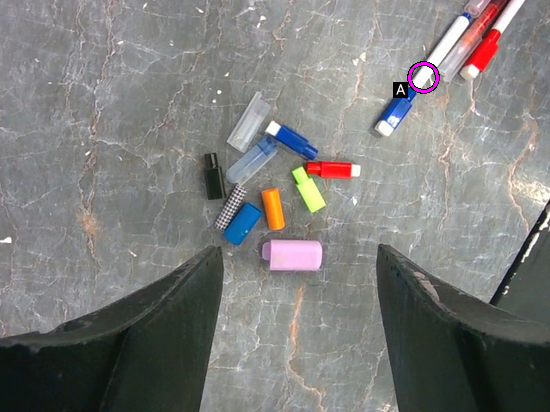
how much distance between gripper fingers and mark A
around 199 mm
